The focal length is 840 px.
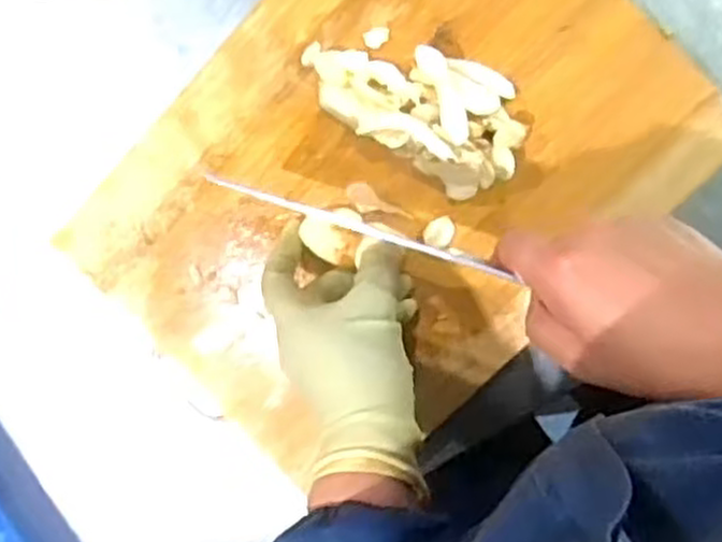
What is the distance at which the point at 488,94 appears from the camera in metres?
0.52

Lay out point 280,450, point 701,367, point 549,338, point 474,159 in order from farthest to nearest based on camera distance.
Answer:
point 280,450
point 474,159
point 549,338
point 701,367

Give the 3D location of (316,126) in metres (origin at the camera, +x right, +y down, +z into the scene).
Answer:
(-0.029, -0.095, 0.549)

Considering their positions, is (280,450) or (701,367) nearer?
(701,367)

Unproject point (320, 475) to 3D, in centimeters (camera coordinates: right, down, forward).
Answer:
(-2.1, 10.7, 44.1)

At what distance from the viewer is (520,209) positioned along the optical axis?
0.54 metres

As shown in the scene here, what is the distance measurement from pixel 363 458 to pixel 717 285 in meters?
0.19

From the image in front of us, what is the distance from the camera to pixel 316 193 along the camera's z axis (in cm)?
55.9

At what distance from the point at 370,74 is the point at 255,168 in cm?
10.0

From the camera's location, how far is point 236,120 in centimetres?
55.6

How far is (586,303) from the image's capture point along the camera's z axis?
14.58 inches

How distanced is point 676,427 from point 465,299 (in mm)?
280

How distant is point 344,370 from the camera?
0.46 meters

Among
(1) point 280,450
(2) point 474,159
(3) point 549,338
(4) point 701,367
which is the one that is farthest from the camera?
(1) point 280,450

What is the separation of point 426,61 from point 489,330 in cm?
17.7

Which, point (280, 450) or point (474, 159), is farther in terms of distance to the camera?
point (280, 450)

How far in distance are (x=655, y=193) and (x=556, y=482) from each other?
0.31 meters

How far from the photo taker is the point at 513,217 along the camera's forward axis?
0.54 m

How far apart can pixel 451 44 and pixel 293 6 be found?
105 millimetres

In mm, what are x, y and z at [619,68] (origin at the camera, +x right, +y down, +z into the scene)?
(159, -125, 512)

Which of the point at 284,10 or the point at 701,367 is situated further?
the point at 284,10

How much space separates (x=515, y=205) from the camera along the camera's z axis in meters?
0.54

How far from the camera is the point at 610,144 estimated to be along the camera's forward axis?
0.52m
